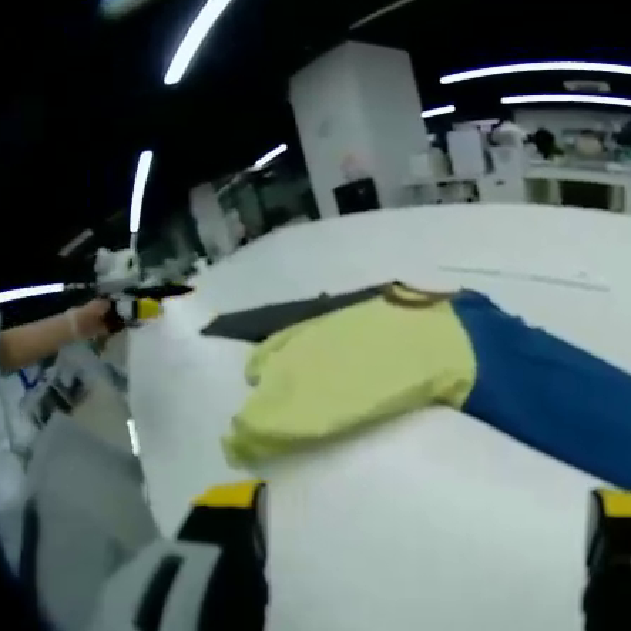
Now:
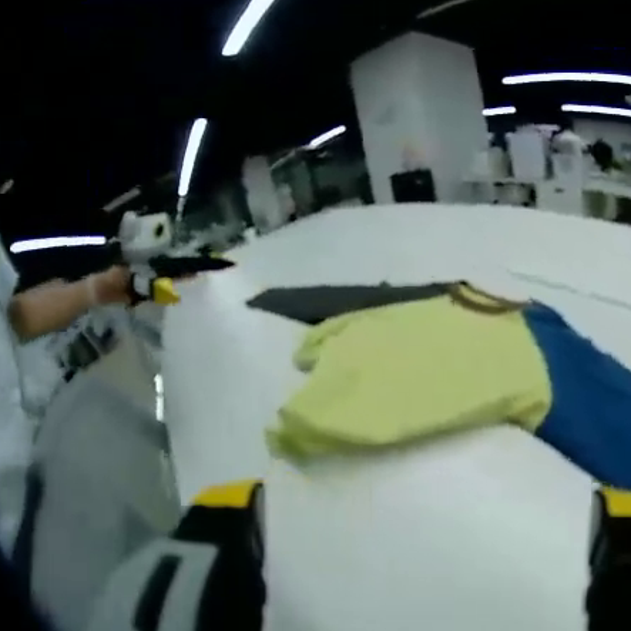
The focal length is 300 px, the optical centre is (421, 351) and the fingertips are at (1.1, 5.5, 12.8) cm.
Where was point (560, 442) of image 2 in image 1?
[487, 415]
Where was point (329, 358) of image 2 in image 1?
[273, 368]
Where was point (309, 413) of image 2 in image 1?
[255, 419]
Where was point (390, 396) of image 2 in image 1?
[325, 394]
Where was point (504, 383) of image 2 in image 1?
[431, 368]
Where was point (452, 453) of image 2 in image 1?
[385, 440]
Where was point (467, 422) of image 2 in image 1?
[397, 408]
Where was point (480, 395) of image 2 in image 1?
[406, 381]
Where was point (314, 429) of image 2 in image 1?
[258, 431]
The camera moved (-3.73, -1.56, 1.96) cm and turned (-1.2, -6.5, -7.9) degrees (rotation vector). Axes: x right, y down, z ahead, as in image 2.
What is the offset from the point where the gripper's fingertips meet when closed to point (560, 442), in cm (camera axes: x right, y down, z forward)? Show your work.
Same point in image 1: (487, 415)
Lens distortion: too large to triangulate
Depth by eye ≈ 21.6 cm
Right of the camera ≈ 11.2 cm
Down from the camera ≈ 7.4 cm
From the fingertips = (right, down, depth) − fingertips = (11.2, 7.4, 21.6) − (1.1, 5.5, 12.8) = (10.1, 1.9, 8.8) cm
Between the fingers? no
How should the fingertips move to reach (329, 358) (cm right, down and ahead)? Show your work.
Same point in image 1: (273, 368)
Lens distortion: too large to triangulate
Depth by eye ≈ 33.7 cm
Right of the camera ≈ -10.7 cm
Down from the camera ≈ 0.8 cm
From the fingertips = (right, down, depth) − fingertips = (-10.7, 0.8, 33.7) − (1.1, 5.5, 12.8) = (-11.8, -4.7, 20.9) cm
Between the fingers? no
